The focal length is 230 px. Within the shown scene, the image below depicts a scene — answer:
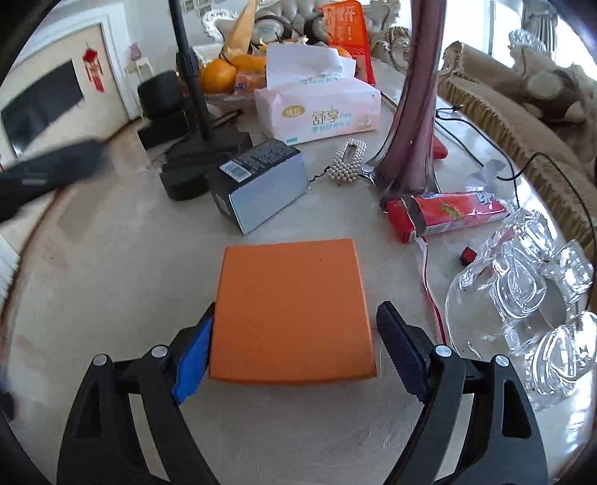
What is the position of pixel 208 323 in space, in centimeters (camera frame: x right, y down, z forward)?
(-4.2, 3.5, 9.2)

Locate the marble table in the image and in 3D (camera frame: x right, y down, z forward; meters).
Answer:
[112, 261], at (-0.179, 0.016, 0.160)

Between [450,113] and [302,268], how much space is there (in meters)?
0.44

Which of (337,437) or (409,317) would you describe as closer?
(337,437)

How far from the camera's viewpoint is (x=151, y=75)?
2099 millimetres

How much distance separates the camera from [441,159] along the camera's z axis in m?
0.21

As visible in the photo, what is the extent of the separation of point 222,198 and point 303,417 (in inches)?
5.52

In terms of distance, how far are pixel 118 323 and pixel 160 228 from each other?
0.09 m

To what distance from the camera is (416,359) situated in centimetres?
6.7

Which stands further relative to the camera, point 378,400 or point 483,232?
point 483,232

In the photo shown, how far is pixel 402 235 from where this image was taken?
0.480 feet

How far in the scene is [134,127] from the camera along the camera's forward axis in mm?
2208

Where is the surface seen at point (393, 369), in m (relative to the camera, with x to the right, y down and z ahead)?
(0.047, 0.065, 0.099)

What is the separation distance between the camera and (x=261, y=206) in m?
0.16

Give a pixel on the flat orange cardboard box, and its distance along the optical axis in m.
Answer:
(291, 310), 0.096 m

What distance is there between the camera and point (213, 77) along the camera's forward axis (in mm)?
298

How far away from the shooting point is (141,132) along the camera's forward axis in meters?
0.28

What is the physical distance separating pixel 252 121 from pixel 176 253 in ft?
0.78

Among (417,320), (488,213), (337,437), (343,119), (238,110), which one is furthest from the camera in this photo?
(238,110)
